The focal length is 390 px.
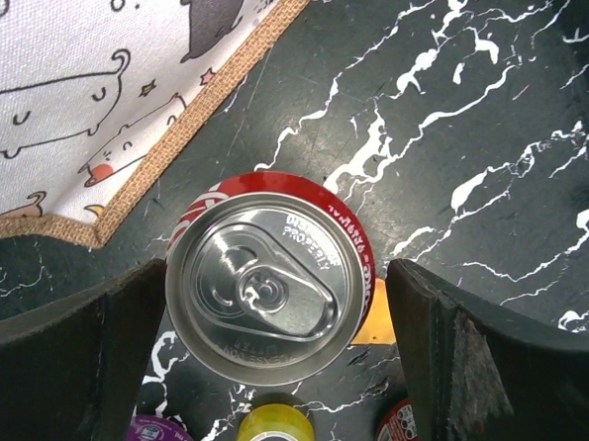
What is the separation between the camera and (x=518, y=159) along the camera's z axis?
0.214 m

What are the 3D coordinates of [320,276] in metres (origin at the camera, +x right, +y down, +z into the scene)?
(0.007, 0.015, 0.105)

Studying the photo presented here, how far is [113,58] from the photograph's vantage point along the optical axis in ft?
0.429

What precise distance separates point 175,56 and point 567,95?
0.206m

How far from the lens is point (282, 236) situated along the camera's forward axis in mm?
105

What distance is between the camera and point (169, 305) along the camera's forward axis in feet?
0.352

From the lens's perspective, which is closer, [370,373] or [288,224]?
[288,224]

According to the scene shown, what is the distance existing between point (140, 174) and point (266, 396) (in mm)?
146

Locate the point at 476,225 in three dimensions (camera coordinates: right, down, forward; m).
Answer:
(0.103, 0.003, 0.218)

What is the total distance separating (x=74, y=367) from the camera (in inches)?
3.41

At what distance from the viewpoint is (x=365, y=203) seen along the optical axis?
21.7cm

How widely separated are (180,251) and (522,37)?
0.215 m

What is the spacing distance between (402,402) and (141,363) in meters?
0.159

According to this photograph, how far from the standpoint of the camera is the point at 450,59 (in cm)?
21.0

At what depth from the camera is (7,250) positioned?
0.222m

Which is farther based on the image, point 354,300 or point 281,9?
point 281,9

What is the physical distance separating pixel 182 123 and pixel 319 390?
0.559 ft

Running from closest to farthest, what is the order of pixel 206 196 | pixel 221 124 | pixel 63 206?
pixel 206 196
pixel 63 206
pixel 221 124

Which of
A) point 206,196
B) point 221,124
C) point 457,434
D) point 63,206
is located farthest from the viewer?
point 221,124

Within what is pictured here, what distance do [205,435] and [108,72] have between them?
205 millimetres

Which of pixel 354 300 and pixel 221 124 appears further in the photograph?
pixel 221 124

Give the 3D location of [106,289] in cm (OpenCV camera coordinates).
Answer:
(-5.2, 1.9, 10.8)

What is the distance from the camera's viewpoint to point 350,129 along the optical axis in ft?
0.702
